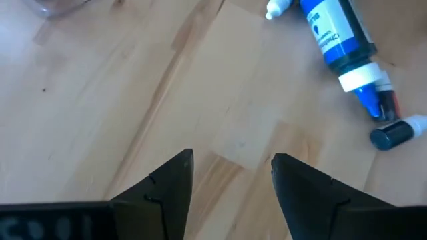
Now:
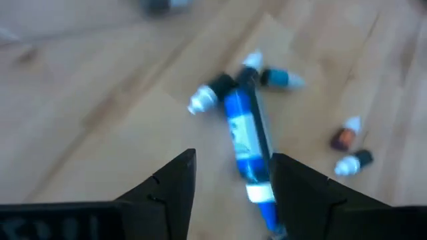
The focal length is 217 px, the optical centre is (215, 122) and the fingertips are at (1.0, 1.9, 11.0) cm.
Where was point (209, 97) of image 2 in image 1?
out of view
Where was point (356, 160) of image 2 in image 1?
out of view
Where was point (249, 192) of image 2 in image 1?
[342, 82]
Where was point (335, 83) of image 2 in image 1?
out of view
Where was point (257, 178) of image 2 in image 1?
[351, 62]
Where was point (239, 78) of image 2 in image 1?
out of view
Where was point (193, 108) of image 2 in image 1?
[270, 12]
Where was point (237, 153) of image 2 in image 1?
[323, 46]
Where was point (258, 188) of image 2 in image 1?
[353, 72]
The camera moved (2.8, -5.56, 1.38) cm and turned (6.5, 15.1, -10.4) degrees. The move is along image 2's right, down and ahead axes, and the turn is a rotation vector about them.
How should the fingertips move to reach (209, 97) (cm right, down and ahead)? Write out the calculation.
Match in image 1: out of view, so can't triangulate
Depth by eye ≈ 18.8 cm
Right of the camera = (x - centre x) · depth / focal length = (209 - 215) · 18.8 / 217 = -0.5 cm
Down from the camera = (y - centre y) · depth / focal length = (97 - 122) · 18.8 / 217 = -2.2 cm
From the fingertips = (right, down, depth) - fingertips = (-0.5, -2.2, 18.8) - (1.0, 1.9, 11.0) = (-1.5, -4.1, 7.8) cm
Between the fingers? no
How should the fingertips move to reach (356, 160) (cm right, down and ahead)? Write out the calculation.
Match in image 1: out of view, so can't triangulate
Depth by eye ≈ 22.7 cm
Right of the camera ≈ 15.0 cm
Down from the camera ≈ 4.0 cm
From the fingertips = (right, down, depth) - fingertips = (15.0, 4.0, 22.7) - (1.0, 1.9, 11.0) = (14.0, 2.1, 11.7) cm
Between the fingers? no
